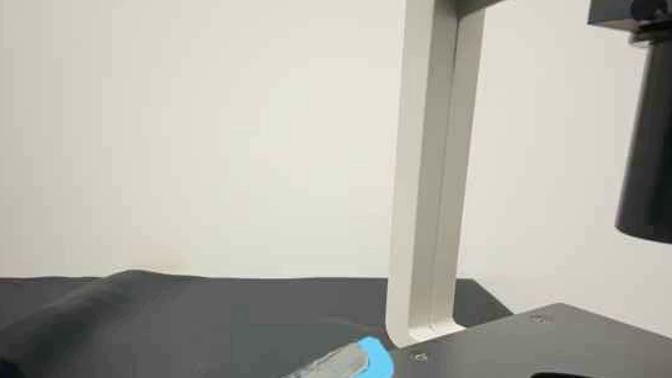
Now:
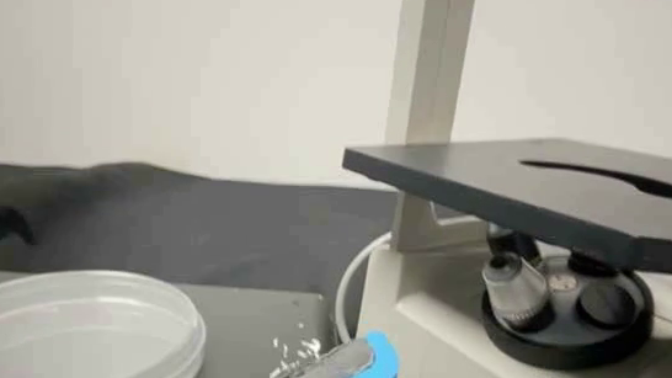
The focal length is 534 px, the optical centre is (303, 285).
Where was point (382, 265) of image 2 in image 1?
out of view
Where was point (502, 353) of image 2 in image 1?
out of view
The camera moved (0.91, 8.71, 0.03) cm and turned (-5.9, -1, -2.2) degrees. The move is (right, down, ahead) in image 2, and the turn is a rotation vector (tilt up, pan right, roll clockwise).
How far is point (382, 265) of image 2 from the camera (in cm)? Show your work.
Same point in image 1: out of view, so can't triangulate
Estimated depth ~ 32.0 cm
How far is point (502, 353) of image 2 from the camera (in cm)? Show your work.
Same point in image 1: out of view, so can't triangulate
Estimated depth ~ 25.4 cm
